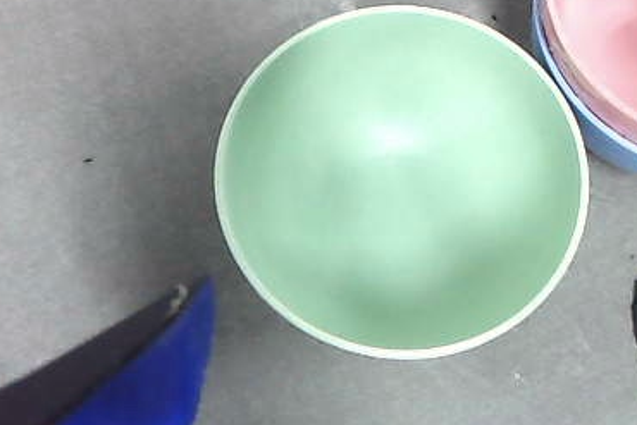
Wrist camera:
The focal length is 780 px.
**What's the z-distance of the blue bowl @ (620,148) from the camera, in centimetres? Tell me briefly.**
34.3 centimetres from the camera.

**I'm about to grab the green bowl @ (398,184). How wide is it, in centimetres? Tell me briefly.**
Something like 15.1 centimetres.

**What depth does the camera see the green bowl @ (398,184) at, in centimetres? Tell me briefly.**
Maybe 39.5 centimetres.

